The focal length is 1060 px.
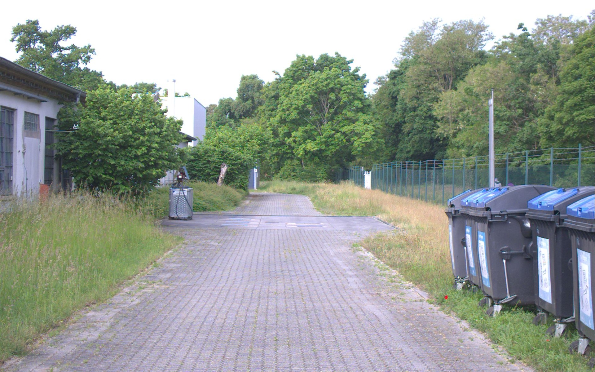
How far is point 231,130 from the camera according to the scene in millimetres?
75439

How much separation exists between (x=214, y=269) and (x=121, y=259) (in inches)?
72.1

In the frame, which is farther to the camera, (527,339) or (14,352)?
(527,339)

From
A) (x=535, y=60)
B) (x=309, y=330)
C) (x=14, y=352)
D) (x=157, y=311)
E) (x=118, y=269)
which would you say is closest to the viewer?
(x=14, y=352)

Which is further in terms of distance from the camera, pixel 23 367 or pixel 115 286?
pixel 115 286

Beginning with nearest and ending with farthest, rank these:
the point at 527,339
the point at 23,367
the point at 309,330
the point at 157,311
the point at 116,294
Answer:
the point at 23,367
the point at 527,339
the point at 309,330
the point at 157,311
the point at 116,294

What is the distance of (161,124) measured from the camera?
31364mm

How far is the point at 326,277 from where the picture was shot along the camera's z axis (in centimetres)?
1774

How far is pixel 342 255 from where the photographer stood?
23392mm

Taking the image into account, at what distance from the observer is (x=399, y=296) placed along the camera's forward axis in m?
15.2

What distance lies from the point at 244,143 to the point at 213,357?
62.7 m

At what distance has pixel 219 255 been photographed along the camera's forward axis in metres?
22.1

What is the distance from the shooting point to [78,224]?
662 inches

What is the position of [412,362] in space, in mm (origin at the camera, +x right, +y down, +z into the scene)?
(1019, 1557, 9241)

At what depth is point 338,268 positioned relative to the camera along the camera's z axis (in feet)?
63.8

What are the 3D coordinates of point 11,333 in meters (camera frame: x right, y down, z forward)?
(-2.54, 1.34, 9.48)

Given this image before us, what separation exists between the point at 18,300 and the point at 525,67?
234 ft

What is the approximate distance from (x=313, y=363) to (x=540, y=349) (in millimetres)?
1998

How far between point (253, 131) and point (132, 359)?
219ft

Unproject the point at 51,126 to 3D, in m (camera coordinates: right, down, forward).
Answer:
(-7.06, -1.60, 30.79)

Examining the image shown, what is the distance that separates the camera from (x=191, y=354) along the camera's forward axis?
952 cm

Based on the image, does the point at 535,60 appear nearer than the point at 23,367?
No

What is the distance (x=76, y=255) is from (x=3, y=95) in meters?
10.8
